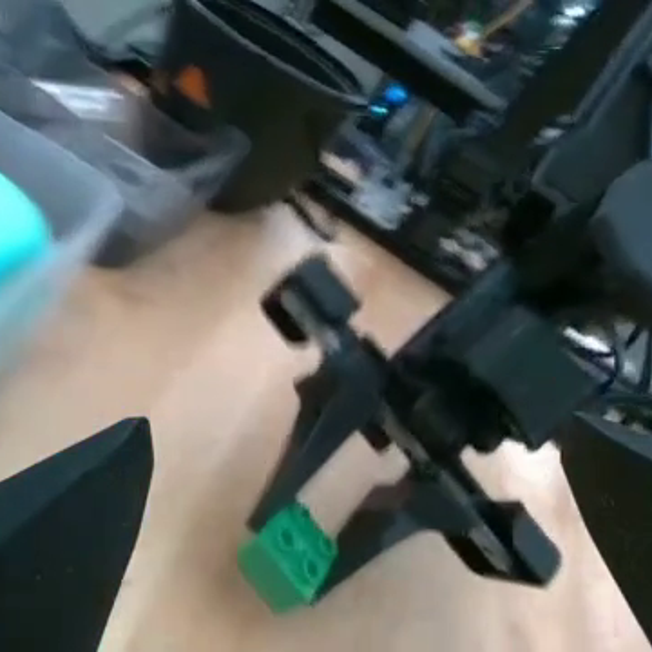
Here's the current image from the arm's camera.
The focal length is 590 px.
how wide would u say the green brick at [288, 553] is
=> about 3.6 centimeters
